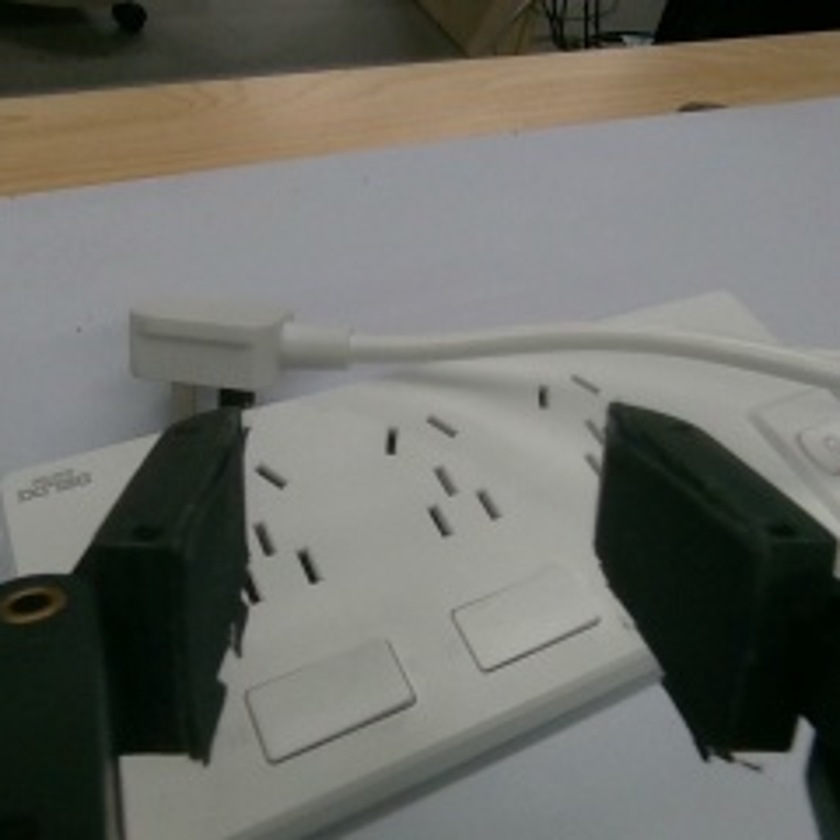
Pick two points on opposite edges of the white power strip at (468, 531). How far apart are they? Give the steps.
Real size ≈ 8.6 cm
Edge pixels: (396, 374), (553, 714)
Size in the image = sqrt((553 - 396)^2 + (714 - 374)^2) = 374 px
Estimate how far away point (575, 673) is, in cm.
15.1
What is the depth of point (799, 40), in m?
0.463
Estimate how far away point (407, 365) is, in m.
0.195
